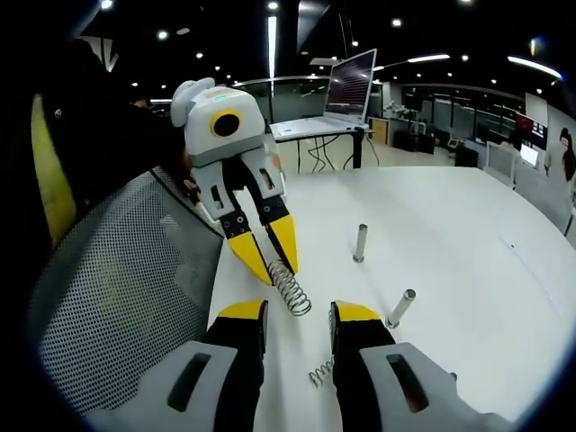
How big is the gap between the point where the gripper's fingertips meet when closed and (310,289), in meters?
0.11

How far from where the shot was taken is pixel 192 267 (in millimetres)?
240

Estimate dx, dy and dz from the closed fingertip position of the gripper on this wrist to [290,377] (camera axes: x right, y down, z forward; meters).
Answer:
(-0.009, 0.089, 0.009)

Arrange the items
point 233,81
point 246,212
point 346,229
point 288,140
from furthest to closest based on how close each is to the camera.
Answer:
1. point 233,81
2. point 288,140
3. point 246,212
4. point 346,229

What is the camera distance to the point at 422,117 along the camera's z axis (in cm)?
361.9

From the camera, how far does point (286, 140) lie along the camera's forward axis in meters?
0.45

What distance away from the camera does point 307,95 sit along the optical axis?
447.6 cm

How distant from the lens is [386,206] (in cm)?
38.2

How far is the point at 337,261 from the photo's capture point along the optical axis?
266mm

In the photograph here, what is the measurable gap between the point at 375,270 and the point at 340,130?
37.8 centimetres

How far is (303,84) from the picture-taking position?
14.222 feet

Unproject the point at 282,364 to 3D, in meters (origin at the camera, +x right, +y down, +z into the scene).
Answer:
(-0.013, 0.143, 0.147)

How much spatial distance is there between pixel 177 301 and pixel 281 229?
16.9cm

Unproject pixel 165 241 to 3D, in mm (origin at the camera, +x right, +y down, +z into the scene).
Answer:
(-174, 30, 211)

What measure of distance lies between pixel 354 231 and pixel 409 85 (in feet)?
19.20

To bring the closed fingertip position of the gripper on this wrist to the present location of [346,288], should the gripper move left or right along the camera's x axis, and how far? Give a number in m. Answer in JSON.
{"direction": "right", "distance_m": 0.062}

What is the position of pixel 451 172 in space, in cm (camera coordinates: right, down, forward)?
(64.8, -19.4, 57.6)

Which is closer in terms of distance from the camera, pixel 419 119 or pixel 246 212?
pixel 246 212

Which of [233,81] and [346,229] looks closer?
[346,229]

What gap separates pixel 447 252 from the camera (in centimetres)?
24.4

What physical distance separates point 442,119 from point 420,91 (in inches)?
40.39

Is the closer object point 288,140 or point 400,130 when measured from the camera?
point 288,140

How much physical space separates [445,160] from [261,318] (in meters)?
5.14

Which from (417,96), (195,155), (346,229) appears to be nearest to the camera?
(195,155)

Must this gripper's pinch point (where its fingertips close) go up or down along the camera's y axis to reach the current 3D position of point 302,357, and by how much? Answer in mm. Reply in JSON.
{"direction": "down", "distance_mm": 76}

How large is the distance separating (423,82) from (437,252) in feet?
18.79

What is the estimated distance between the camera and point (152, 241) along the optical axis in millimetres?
192
